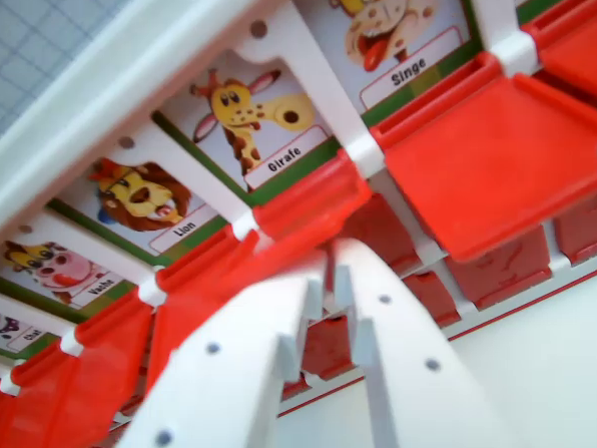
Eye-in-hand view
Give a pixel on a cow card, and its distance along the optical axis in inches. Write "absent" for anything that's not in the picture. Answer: (56,271), 3.5 inches
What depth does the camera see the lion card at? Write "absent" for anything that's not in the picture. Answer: approximately 3.1 inches
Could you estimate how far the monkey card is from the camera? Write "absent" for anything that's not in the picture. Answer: approximately 2.5 inches
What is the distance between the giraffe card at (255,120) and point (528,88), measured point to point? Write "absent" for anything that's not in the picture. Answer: approximately 1.9 inches
